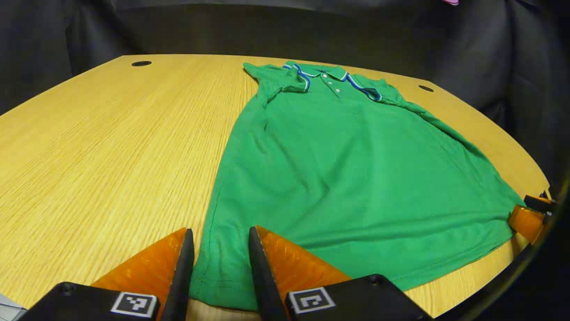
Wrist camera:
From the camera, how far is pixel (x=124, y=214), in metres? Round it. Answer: 0.13 metres
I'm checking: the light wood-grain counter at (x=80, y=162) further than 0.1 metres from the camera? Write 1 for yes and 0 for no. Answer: 1
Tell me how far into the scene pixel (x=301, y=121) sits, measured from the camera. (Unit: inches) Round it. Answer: 11 inches
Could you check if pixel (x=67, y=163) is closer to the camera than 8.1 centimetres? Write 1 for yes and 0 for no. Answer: 0
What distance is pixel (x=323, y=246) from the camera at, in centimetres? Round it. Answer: 15 centimetres
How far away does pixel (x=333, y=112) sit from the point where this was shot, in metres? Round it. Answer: 0.32 metres
